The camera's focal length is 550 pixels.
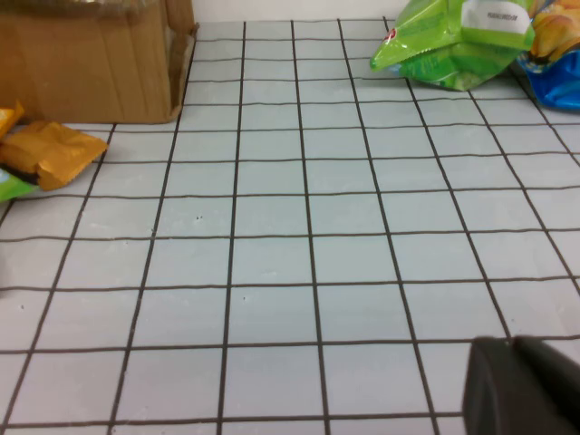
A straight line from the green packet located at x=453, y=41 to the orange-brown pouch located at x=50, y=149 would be 31.4 centimeters long.
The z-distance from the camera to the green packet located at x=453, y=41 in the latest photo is 44.1 centimeters.
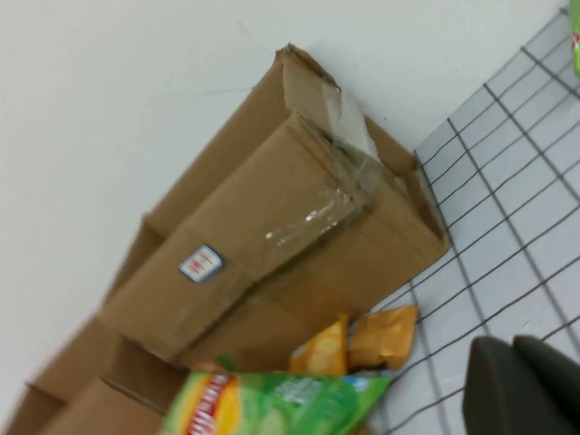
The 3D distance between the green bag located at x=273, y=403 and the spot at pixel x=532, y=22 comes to 44.5 centimeters.
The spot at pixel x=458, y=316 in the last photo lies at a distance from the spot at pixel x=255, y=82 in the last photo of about 31.2 centimeters.
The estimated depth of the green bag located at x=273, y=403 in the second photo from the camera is 38.2 centimeters.
